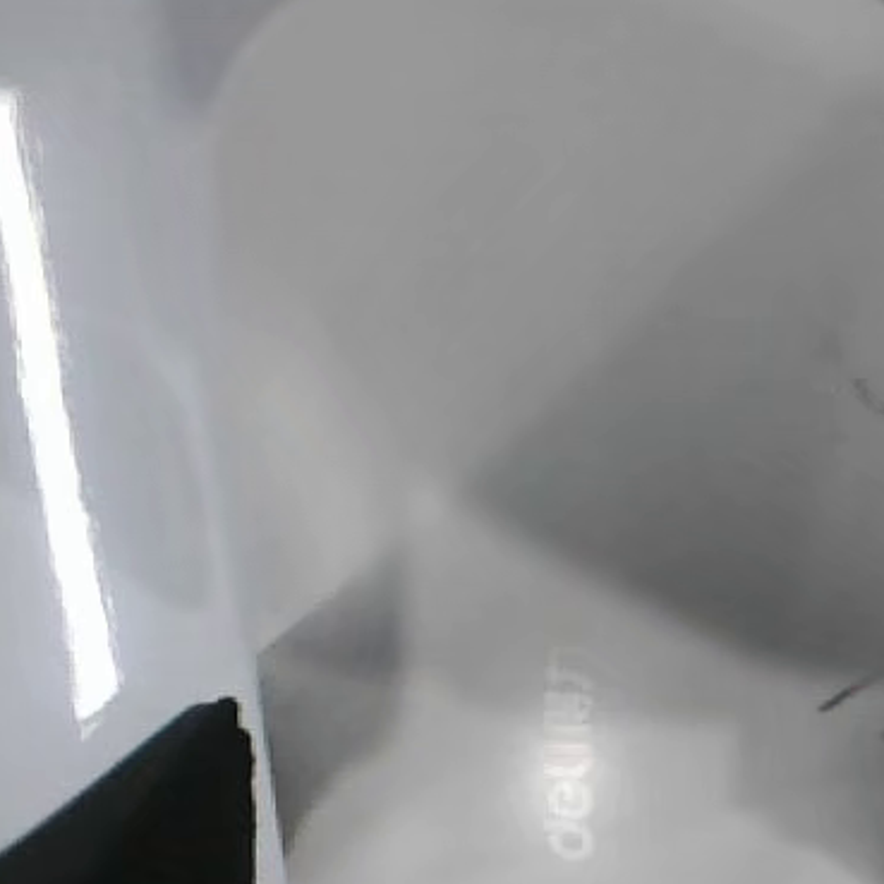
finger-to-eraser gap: 32mm
